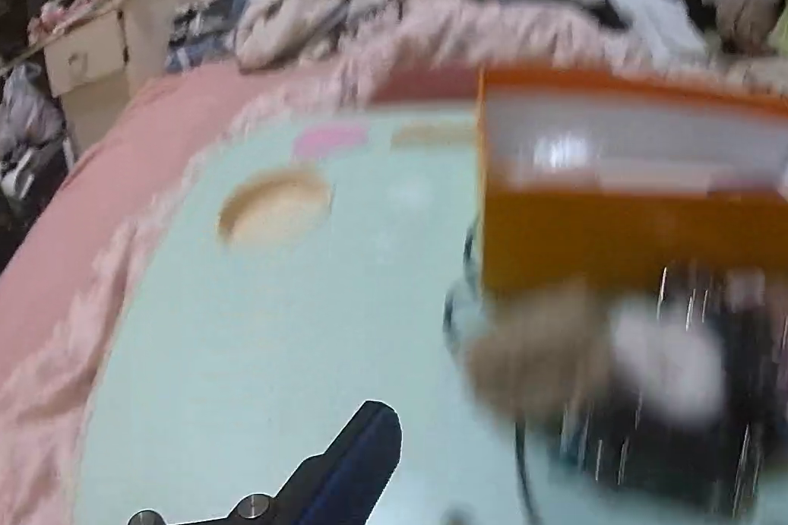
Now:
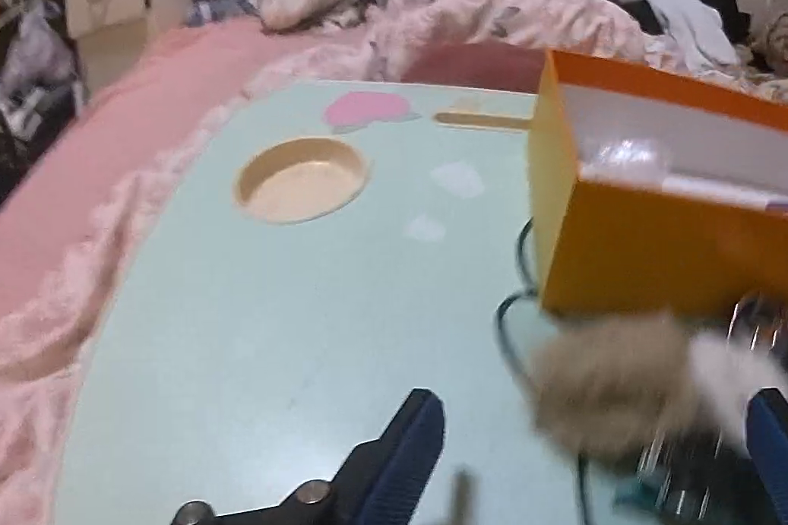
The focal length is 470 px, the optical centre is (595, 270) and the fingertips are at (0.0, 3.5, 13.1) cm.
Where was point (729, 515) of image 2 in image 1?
[660, 477]
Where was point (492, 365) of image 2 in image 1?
[441, 361]
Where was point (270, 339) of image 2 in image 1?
[251, 361]
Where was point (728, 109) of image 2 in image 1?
[664, 102]
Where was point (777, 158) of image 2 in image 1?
[721, 142]
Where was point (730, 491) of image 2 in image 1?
[661, 453]
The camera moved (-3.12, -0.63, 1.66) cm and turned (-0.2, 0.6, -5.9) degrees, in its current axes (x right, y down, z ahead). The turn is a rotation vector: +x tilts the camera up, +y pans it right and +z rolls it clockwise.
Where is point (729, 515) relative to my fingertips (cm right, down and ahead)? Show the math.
Same point in image 1: (660, 477)
Lens distortion: too large to triangulate
Estimated depth ≈ 12.2 cm
Right of the camera ≈ 4.0 cm
Down from the camera ≈ 7.3 cm
From the fingertips = (right, down, depth) - fingertips = (4.0, 7.3, 12.2) - (0.0, 3.5, 13.1) = (4.0, 3.8, -0.9) cm
Would the fingertips close on that exact spot? no
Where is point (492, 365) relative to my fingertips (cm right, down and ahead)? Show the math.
Same point in image 1: (441, 361)
Lens distortion: too large to triangulate
Estimated depth ≈ 16.7 cm
Right of the camera ≈ -3.8 cm
Down from the camera ≈ 3.5 cm
From the fingertips = (right, down, depth) - fingertips = (-3.8, 3.5, 16.7) - (0.0, 3.5, 13.1) = (-3.8, 0.0, 3.6) cm
Would the fingertips close on that exact spot? no
